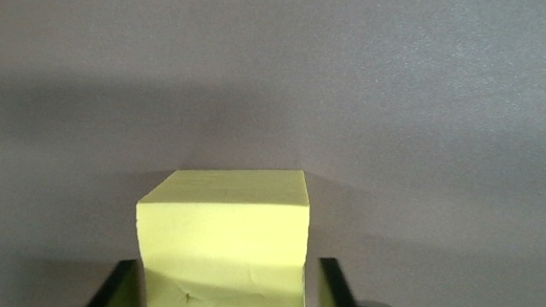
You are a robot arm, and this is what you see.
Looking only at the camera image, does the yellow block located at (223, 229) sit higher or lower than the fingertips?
Higher.
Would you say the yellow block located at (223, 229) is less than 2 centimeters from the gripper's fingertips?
Nope.
